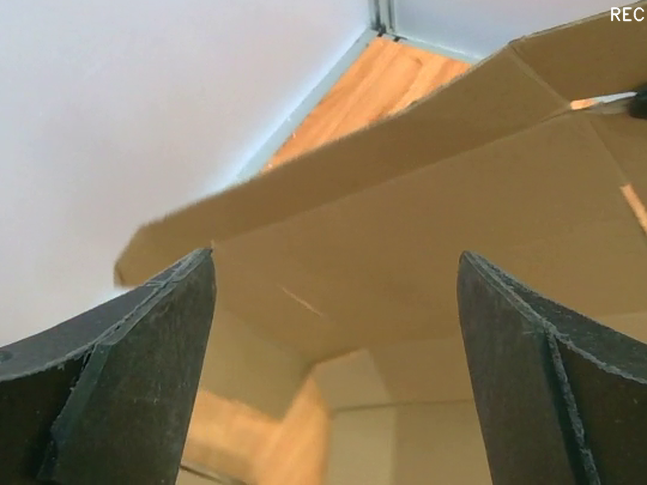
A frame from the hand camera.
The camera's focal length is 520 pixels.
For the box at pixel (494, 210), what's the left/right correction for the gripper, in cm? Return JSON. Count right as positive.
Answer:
{"right_cm": 7.9}
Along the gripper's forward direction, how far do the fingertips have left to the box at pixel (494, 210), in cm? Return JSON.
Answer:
{"result_cm": 8.2}
